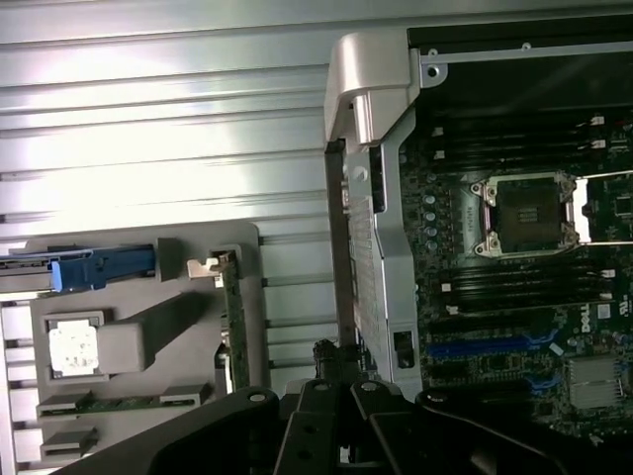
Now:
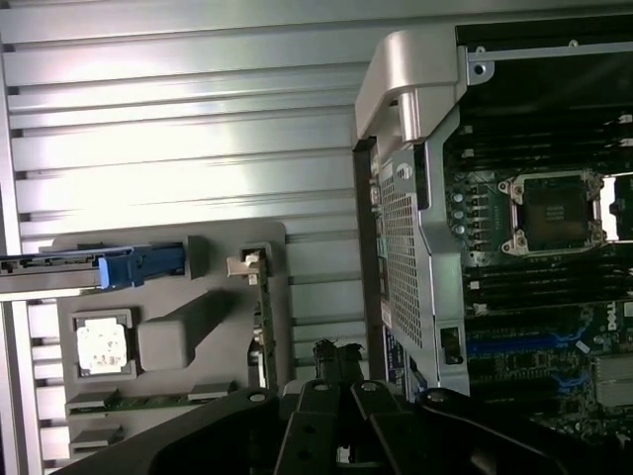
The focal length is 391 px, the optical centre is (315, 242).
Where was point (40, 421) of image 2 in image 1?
[13, 423]
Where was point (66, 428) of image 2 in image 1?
[40, 431]
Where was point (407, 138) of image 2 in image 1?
[362, 140]
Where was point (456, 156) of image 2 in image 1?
[428, 158]
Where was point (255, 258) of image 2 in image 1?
[216, 261]
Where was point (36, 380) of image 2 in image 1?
[9, 382]
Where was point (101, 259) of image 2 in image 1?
[54, 263]
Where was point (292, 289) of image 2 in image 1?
[265, 291]
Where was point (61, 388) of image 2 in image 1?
[35, 390]
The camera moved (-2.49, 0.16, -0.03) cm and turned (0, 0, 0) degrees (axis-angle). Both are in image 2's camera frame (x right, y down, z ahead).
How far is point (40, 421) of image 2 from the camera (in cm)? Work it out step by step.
In image 1: (13, 423)
Lens distortion: small
Without the rotation = (13, 423) rotated by (0, 0, 0) degrees = (13, 423)
Shift in x = 13 − 40 = -27 px
Pixels from centre = 13 − 315 = -302 px
Depth = (focal length × move right − pixels from centre × move ahead) ÷ shift = (391 × (-2.49) − (-302) × (-0.03)) ÷ (-27) = (-973.59 − 9.06) ÷ (-27) = -982.65 ÷ (-27) = 36.4 cm
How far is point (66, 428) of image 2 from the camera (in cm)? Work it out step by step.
In image 1: (40, 431)
Lens distortion: small
Without the rotation = (40, 431) rotated by (0, 0, 0) degrees = (40, 431)
Shift in x = 40 − 66 = -26 px
Pixels from centre = 40 − 315 = -275 px
Depth = (focal length × move right − pixels from centre × move ahead) ÷ shift = (391 × (-2.49) − (-275) × (-0.03)) ÷ (-26) = (-973.59 − 8.25) ÷ (-26) = -981.84 ÷ (-26) = 37.8 cm
